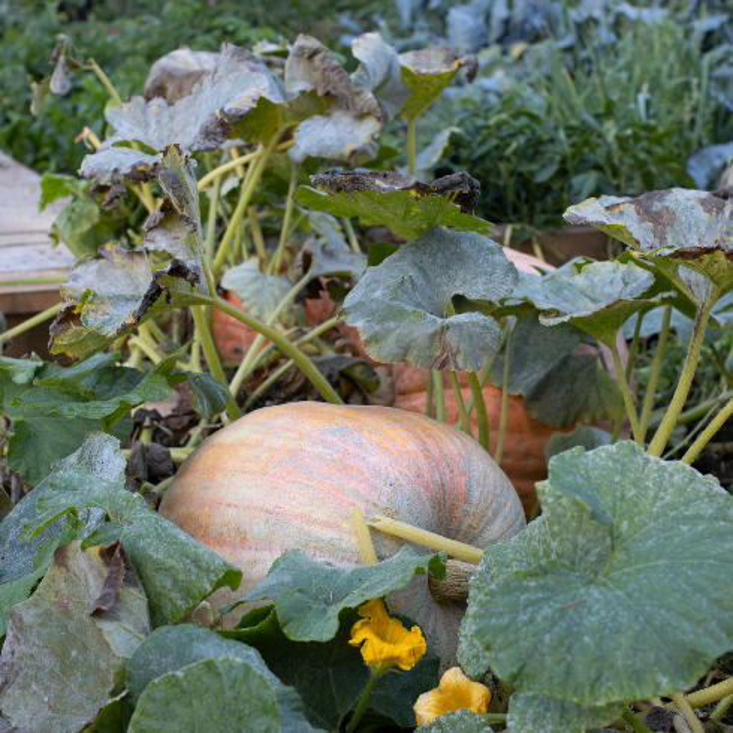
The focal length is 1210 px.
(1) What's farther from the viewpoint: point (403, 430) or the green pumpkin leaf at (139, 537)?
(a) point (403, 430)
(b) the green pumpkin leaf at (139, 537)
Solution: a
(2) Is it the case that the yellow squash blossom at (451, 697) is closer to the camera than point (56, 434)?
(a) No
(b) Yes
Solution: b
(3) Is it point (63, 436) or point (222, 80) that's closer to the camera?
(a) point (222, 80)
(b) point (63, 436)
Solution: b
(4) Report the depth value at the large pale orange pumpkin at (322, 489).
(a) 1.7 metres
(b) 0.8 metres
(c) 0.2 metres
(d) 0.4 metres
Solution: a
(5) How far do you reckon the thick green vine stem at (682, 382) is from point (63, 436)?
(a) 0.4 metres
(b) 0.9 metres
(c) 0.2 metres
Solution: b
